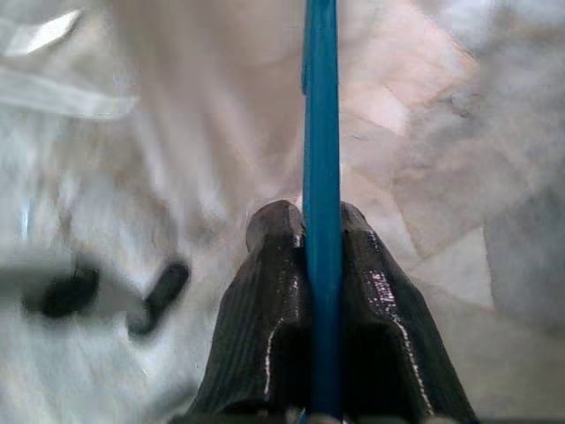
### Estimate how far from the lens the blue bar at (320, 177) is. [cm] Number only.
7.1

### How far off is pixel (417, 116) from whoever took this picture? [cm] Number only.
79.8

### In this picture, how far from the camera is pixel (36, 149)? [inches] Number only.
36.4

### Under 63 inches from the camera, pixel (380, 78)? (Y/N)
Y.

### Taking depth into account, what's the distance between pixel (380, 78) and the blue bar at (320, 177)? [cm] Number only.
86.2

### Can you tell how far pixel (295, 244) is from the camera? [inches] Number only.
2.8

